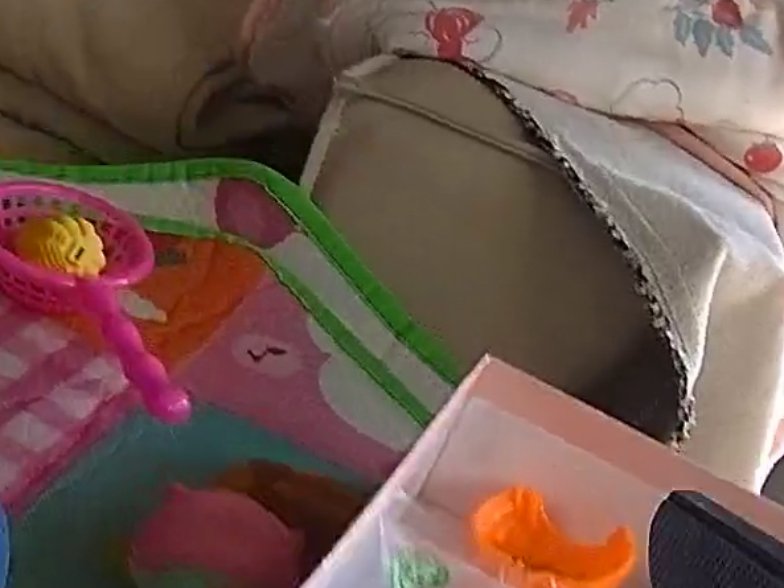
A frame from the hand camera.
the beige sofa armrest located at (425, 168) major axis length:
0.197 m
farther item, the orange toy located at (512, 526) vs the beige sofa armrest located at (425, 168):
the beige sofa armrest
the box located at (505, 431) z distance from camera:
0.354 m
